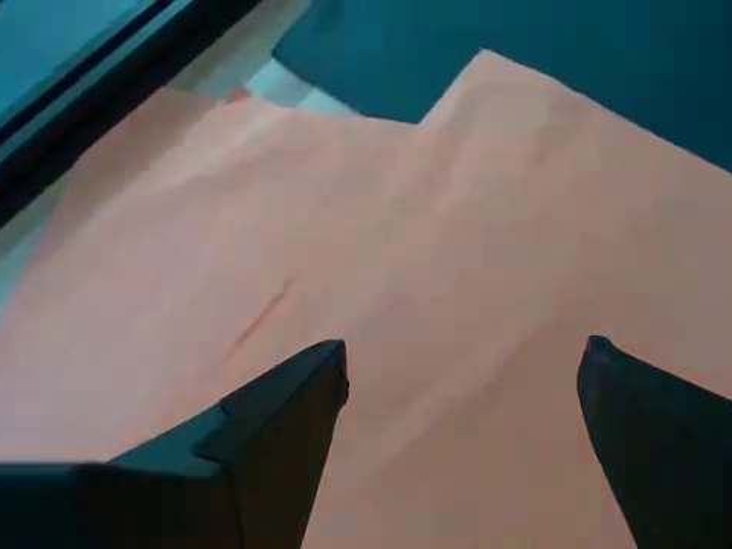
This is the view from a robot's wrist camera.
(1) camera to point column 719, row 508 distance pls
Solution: 2.3 inches
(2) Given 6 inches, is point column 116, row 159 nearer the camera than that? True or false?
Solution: false
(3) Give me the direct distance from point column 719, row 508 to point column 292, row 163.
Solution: 7.1 inches
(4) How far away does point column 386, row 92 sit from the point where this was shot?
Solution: 8.2 inches
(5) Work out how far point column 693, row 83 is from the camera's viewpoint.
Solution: 7.4 inches
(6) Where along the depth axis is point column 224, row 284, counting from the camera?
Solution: 7.5 inches
